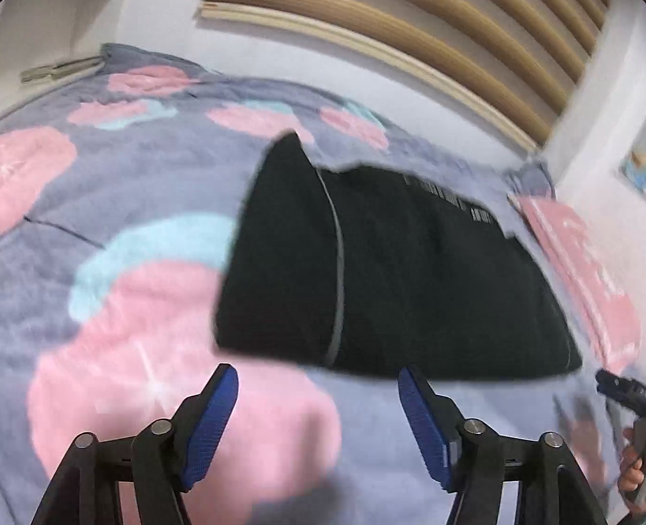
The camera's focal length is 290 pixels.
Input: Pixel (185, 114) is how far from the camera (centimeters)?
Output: Somewhere near 47.8 centimeters.
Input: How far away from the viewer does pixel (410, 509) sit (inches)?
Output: About 5.4 inches from the camera.
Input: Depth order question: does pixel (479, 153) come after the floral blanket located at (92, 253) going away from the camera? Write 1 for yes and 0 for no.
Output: 1
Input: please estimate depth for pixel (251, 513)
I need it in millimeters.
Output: Around 113 millimeters.
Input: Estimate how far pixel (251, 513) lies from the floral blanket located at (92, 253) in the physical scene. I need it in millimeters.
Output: About 239 millimeters apart.
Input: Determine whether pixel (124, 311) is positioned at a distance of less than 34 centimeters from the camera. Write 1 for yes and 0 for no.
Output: 1
